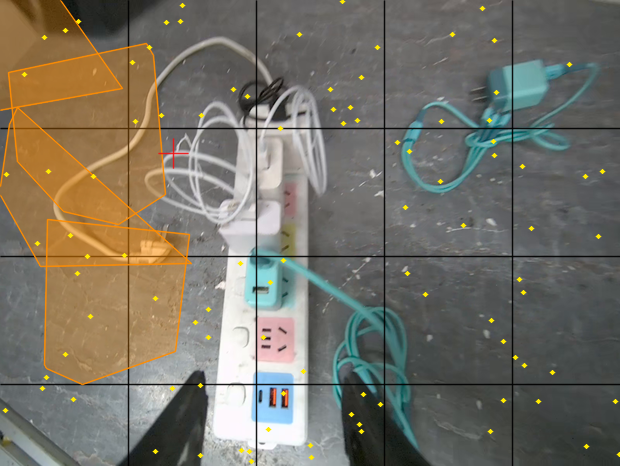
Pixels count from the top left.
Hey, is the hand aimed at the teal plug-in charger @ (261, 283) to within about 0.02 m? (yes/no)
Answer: No
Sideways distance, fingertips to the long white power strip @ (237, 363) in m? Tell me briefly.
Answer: For the long white power strip @ (237, 363): 0.030 m left.
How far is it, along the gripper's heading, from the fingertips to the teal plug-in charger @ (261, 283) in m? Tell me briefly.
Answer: 0.099 m along the approach axis.
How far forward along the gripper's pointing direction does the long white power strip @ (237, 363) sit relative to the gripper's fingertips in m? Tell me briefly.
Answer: 0.092 m forward.
